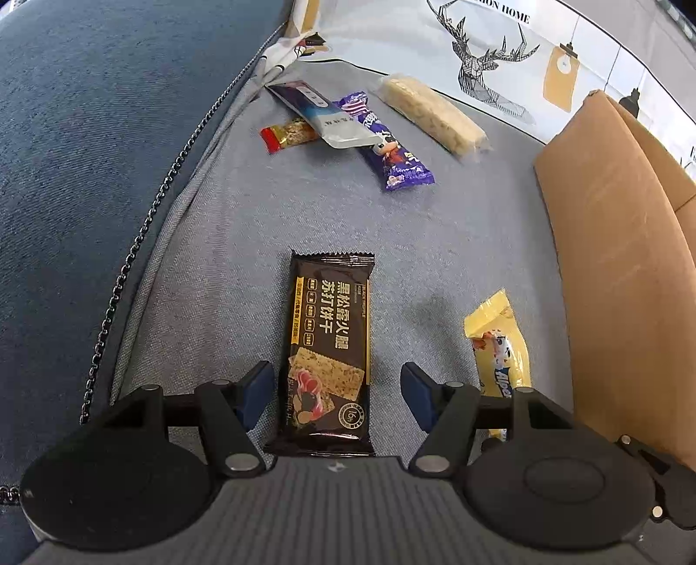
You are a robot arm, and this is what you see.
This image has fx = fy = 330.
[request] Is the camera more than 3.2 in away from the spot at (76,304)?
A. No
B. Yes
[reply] B
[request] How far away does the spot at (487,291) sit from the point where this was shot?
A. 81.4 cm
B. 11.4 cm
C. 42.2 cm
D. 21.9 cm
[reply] D
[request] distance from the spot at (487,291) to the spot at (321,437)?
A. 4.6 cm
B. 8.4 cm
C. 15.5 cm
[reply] C
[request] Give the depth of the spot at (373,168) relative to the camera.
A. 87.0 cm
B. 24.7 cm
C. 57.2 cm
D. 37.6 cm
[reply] B
